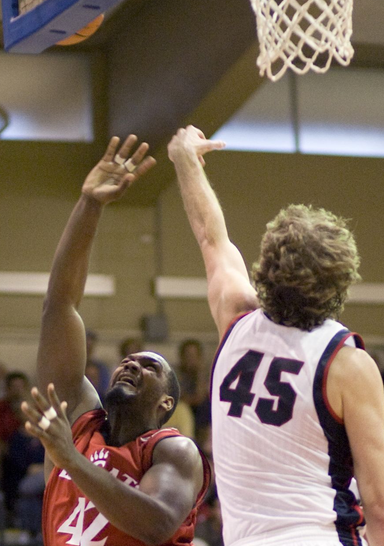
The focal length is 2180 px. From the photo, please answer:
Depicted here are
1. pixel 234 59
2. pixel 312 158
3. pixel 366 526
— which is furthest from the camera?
pixel 312 158

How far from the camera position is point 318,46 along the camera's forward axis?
30.2 feet

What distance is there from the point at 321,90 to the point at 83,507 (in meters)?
22.1

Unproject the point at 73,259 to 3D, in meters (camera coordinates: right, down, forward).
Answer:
(-0.42, -0.05, 7.78)

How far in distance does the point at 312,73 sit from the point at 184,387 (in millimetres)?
5722

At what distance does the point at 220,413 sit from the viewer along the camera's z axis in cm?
635

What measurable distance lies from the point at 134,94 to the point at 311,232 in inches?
755

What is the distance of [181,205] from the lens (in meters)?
27.7

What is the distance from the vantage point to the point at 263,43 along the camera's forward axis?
9.17 metres

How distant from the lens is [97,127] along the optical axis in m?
27.6

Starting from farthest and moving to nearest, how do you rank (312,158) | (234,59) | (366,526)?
1. (312,158)
2. (234,59)
3. (366,526)

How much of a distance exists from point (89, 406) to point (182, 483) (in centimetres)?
105

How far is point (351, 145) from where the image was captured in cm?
2951

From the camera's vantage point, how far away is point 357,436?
234 inches

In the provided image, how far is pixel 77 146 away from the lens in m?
27.6

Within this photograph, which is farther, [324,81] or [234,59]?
[324,81]

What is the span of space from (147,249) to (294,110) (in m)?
2.89

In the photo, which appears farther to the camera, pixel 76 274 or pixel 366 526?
pixel 76 274

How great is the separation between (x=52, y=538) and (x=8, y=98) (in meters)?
20.1

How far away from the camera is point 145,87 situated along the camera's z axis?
24.8m

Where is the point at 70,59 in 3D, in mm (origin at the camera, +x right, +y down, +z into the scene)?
(-1539, -2696, 27604)

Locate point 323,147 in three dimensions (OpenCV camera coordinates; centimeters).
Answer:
(176, -168, 2926)
